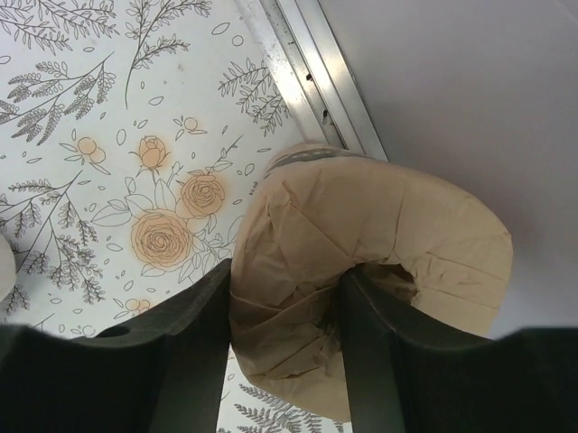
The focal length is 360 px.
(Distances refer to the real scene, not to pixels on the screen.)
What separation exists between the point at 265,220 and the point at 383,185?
0.040 m

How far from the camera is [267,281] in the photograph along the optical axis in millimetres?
119

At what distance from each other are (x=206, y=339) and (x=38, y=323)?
0.686 feet

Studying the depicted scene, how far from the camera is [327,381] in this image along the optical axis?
129mm

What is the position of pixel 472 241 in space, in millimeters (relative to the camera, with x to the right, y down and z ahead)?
(62, 7, 120)

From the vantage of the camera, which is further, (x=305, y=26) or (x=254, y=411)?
(x=254, y=411)

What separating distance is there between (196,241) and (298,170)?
13.5cm

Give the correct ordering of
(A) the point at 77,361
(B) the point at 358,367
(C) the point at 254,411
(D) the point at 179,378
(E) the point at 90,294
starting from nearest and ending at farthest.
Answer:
(A) the point at 77,361, (D) the point at 179,378, (B) the point at 358,367, (E) the point at 90,294, (C) the point at 254,411

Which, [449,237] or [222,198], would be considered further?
[222,198]

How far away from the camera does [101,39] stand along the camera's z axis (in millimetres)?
197

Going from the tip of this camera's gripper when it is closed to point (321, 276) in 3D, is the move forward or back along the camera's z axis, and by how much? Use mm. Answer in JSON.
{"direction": "back", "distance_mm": 30}

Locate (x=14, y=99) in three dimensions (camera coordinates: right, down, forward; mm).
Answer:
(-158, -70, 202)

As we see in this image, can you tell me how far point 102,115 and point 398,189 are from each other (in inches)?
7.09

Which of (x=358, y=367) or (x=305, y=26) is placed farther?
(x=305, y=26)

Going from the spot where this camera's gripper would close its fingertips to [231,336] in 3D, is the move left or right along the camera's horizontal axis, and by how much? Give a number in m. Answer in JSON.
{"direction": "left", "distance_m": 0.019}

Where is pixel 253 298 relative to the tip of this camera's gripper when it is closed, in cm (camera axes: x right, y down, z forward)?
(-1.1, 0.7, -2.8)

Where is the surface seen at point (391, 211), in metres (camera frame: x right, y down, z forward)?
(0.033, -0.003, 0.116)

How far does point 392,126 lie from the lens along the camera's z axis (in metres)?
0.205

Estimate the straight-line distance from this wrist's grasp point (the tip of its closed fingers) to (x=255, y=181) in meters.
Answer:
0.088

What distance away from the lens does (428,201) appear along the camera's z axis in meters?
0.116

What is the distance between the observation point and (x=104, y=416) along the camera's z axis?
0.164ft

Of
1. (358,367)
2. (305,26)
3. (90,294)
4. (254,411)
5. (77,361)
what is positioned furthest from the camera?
(254,411)

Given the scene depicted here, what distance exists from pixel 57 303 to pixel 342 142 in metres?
0.216

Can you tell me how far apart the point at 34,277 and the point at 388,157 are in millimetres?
242

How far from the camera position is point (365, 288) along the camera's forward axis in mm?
107

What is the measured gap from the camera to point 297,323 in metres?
0.123

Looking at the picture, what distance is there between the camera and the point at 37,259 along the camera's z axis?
226mm
